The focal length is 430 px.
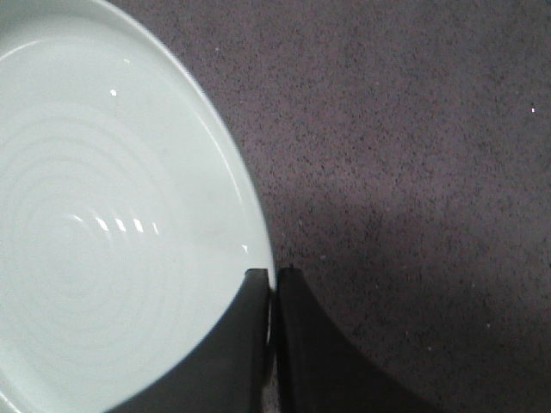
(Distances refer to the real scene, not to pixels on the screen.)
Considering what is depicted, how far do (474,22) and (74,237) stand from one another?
454 millimetres

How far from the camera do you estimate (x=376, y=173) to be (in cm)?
39.4

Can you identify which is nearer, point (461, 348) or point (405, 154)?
point (461, 348)

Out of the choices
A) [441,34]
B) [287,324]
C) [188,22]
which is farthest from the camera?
[188,22]

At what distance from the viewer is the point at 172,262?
0.489 ft

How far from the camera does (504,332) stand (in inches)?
12.33

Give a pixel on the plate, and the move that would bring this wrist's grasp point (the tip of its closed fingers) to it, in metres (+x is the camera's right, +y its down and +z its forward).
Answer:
(113, 242), offset (-0.059, -0.011, 0.035)

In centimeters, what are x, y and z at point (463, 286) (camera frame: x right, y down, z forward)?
(14.8, 7.5, 33.3)

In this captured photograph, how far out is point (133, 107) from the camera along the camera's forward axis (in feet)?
0.479

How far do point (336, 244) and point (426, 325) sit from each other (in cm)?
9.5

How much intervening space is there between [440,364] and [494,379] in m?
0.036

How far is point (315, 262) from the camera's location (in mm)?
368

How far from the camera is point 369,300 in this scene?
34.4cm

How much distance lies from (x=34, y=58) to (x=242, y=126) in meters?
0.301

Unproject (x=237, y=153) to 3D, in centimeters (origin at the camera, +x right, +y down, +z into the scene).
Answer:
(-1.2, -1.2, 13.7)

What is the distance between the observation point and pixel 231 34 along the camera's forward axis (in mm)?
522

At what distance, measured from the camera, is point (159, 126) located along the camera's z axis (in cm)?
14.4

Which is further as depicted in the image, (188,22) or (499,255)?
(188,22)
